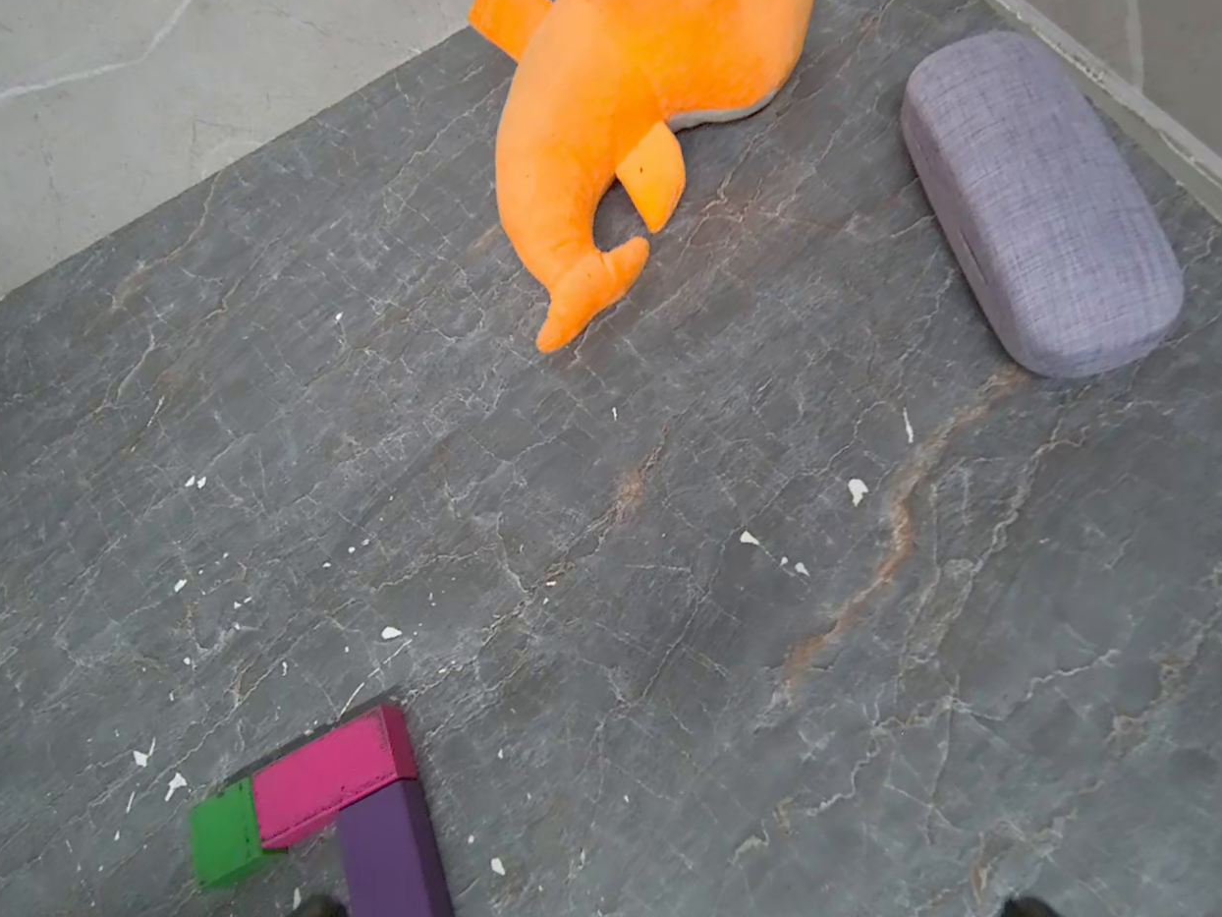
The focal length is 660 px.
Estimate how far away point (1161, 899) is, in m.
0.205
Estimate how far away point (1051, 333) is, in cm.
24.0
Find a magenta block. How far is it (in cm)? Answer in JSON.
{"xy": [360, 758], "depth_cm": 25.7}
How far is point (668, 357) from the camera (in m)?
0.303
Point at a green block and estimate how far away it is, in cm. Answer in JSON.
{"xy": [229, 852], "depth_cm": 25.5}
